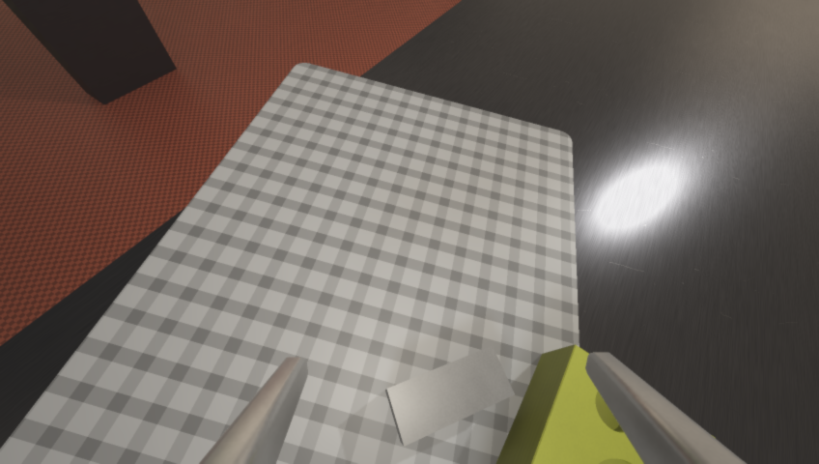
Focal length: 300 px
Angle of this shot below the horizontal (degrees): 60°
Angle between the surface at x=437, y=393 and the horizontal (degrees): 0°
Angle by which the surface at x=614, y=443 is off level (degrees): 0°
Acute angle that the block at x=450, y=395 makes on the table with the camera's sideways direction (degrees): 20°
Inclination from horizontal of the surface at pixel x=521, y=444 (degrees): 90°
